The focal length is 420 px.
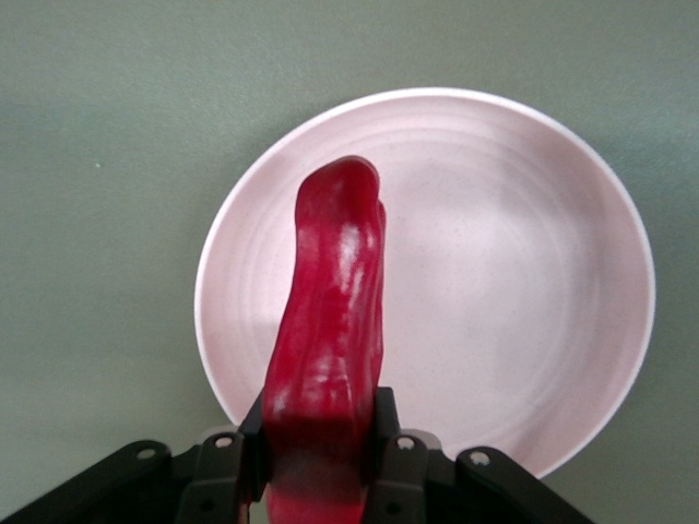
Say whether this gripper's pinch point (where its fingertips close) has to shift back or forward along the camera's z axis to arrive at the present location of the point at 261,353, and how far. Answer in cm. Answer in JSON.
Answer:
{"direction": "forward", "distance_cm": 4.1}

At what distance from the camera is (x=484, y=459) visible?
0.354 ft

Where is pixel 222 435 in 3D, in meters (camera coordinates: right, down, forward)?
(-0.037, 0.048, 0.120)

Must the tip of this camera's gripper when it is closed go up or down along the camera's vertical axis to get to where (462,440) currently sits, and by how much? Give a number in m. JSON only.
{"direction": "down", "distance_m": 0.028}

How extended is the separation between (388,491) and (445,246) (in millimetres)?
125

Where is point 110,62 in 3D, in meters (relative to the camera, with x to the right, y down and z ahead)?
(-0.105, -0.089, 0.182)

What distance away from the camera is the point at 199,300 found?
18.1cm

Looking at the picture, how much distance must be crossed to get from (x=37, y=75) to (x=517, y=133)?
0.207 m

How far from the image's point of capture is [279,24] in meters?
0.176

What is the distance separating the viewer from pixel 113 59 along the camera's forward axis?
0.182 meters

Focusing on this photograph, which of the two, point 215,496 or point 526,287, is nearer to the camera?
point 215,496

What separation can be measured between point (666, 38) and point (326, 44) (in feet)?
0.462

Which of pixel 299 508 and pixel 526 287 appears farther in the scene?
pixel 526 287

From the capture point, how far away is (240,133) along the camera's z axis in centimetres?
18.9

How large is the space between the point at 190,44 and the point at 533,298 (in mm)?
191

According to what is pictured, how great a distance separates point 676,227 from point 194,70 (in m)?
0.230

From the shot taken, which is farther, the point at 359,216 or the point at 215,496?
the point at 359,216

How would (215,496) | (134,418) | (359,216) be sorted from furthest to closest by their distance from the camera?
1. (134,418)
2. (359,216)
3. (215,496)

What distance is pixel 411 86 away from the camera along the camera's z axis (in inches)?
7.14

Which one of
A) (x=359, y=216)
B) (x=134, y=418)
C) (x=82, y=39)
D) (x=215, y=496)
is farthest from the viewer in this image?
(x=134, y=418)

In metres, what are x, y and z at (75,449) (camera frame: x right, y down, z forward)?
(-0.159, 0.105, 0.241)

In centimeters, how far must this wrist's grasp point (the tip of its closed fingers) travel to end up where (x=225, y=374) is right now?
6.0

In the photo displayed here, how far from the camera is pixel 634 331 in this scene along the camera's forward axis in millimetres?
184

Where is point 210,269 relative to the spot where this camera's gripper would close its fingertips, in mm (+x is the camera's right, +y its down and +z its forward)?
(-51, -61, 17)

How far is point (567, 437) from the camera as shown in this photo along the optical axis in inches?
7.95

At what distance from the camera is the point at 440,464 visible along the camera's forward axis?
11.5cm
